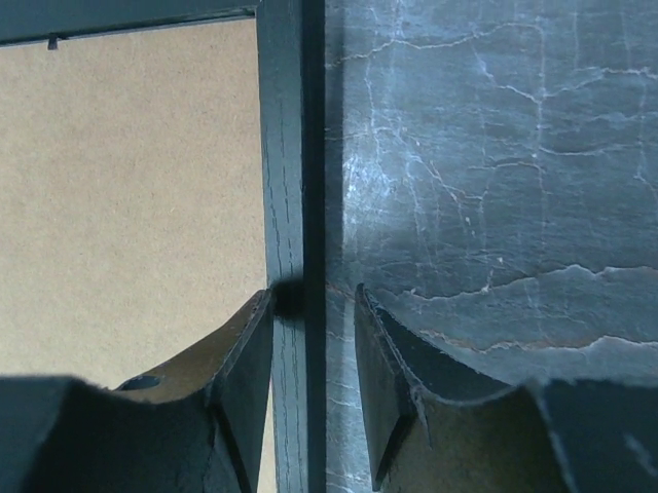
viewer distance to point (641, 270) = 11.7 cm.
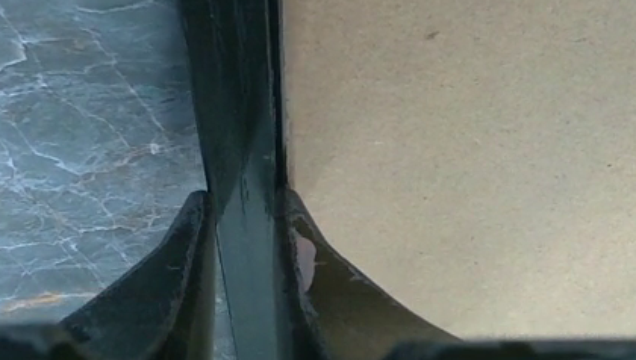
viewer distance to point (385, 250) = 17.4 cm.
